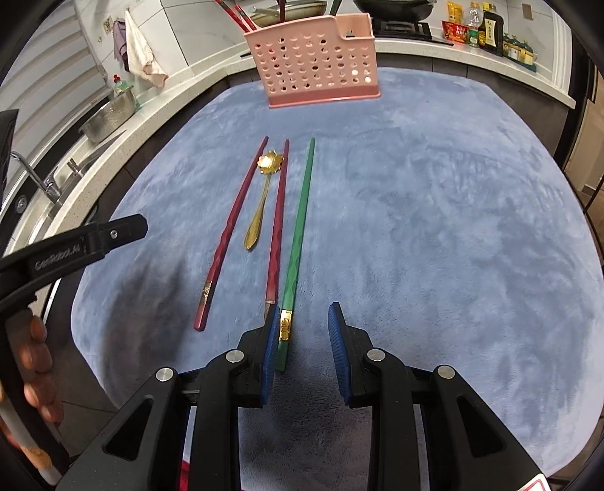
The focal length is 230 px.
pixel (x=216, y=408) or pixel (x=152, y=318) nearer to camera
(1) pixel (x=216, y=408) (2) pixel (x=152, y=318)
1
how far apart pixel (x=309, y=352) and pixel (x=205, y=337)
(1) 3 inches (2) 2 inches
1
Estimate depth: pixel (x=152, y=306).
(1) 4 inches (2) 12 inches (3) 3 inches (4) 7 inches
4
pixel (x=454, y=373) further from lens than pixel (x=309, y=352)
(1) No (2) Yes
1
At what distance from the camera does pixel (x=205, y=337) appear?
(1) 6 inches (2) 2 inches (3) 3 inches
1
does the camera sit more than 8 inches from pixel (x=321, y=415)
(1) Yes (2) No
2
